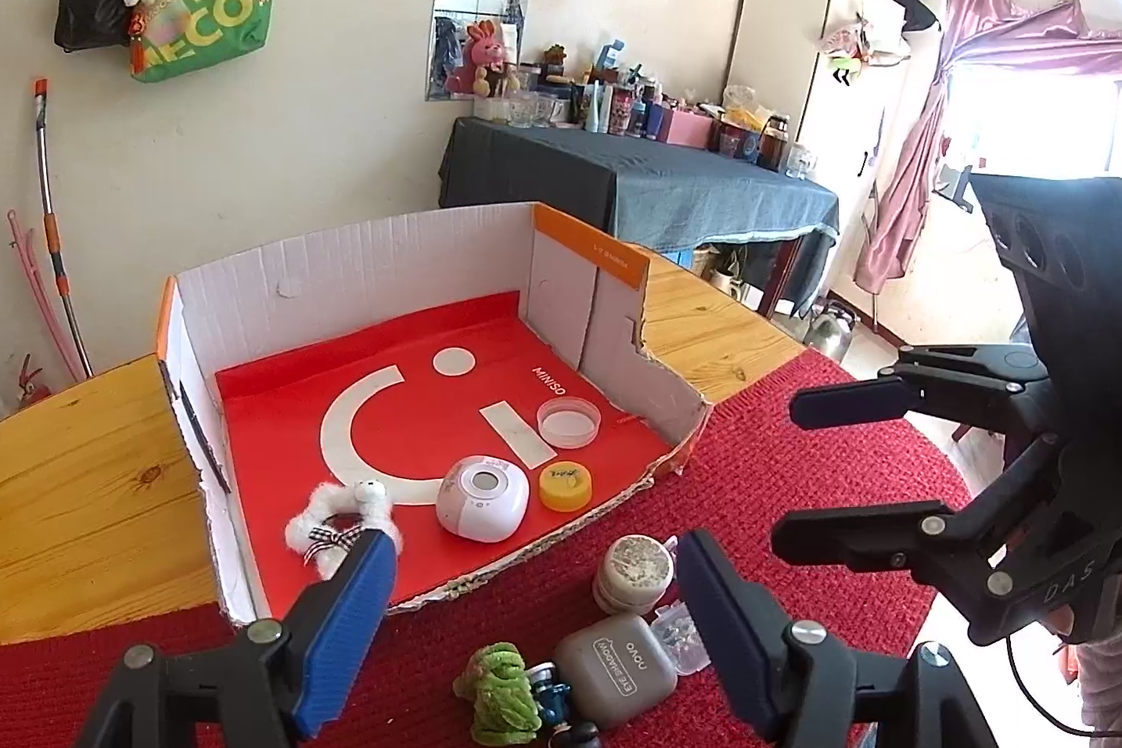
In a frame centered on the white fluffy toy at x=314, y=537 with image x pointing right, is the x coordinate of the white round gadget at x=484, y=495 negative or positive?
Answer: Positive
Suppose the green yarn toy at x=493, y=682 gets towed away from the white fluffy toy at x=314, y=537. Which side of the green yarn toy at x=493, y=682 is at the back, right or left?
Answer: Left
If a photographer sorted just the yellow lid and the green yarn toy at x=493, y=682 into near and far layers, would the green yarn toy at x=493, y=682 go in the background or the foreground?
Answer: The foreground
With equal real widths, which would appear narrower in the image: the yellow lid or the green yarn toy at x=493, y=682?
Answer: The yellow lid
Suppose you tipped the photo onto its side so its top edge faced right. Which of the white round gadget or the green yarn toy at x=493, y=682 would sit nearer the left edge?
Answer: The green yarn toy
